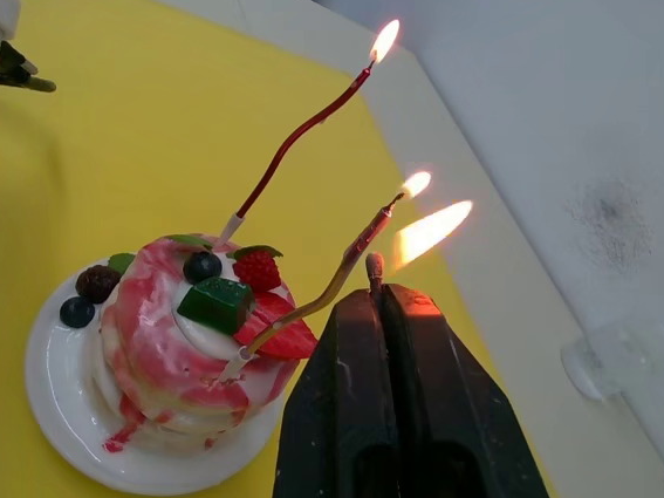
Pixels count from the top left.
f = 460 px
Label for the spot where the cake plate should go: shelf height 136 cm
- How far away does the burning match @ [375, 264] sit from the point where this was shot?
- Around 116 millimeters
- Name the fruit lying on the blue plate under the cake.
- The plate is white; a blueberry and a blackberry
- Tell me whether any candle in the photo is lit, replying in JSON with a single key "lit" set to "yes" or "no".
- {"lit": "yes"}
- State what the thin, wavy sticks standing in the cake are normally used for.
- Celebrating birthdays
- What's the 3D distance the spot at pixel [82, 291] to the burning match @ [375, 264]?
- Around 157 millimeters
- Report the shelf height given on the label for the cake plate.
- The label gives a shelf height of 136 cm.
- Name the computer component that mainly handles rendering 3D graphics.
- The graphics card (GPU)
- nearer the camera? the spot at pixel [574, 209] or the spot at pixel [272, 282]
- The spot at pixel [272, 282]
- Need depth of the spot at pixel [193, 398] from the camera.
- Around 165 millimeters
